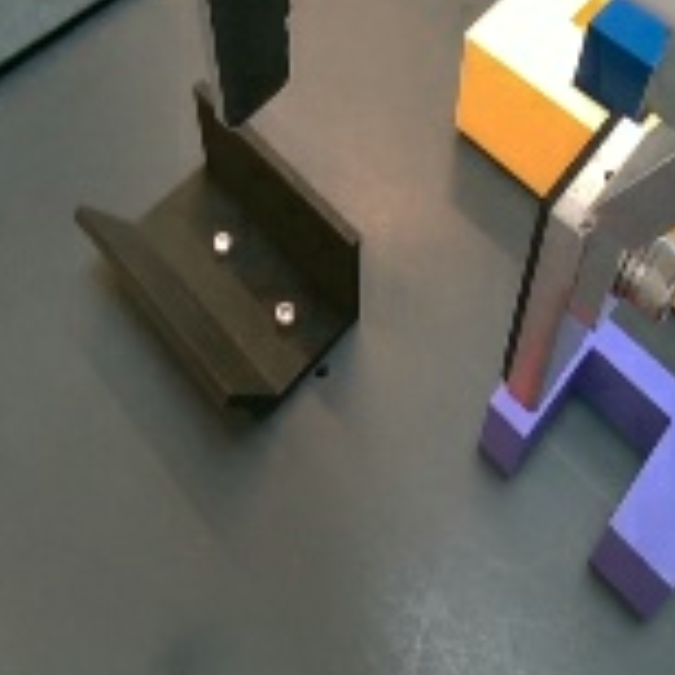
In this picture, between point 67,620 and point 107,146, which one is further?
point 107,146

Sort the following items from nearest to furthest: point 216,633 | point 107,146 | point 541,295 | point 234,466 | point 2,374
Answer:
point 541,295 < point 216,633 < point 234,466 < point 2,374 < point 107,146

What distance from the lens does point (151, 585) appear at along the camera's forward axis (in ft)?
0.98

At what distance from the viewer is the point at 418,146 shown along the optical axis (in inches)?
16.35

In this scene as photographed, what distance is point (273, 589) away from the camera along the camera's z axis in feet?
0.98

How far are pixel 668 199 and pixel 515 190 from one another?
309 millimetres

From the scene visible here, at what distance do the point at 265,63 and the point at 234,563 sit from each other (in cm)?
17.8

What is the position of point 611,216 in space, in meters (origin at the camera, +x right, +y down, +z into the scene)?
(0.042, -0.014, 0.105)

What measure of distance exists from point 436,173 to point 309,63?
10.8cm

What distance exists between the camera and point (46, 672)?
285 millimetres

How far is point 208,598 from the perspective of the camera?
0.975 ft

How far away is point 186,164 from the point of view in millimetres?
412

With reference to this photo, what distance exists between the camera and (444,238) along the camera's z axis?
0.38m

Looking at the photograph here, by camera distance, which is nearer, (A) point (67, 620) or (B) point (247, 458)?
(A) point (67, 620)

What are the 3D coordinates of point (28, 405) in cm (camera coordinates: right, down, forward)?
(-15.4, 2.6, 34.1)

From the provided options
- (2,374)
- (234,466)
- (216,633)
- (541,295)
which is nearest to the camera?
(541,295)

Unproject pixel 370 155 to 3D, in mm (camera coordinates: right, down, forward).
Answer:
(20, -82, 413)

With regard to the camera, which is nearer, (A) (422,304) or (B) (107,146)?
(A) (422,304)

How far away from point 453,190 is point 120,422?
0.21 metres

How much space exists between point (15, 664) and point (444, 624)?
0.599ft

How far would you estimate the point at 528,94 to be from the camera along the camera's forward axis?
365 mm

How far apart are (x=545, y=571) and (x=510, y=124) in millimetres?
187

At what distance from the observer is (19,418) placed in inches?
13.29
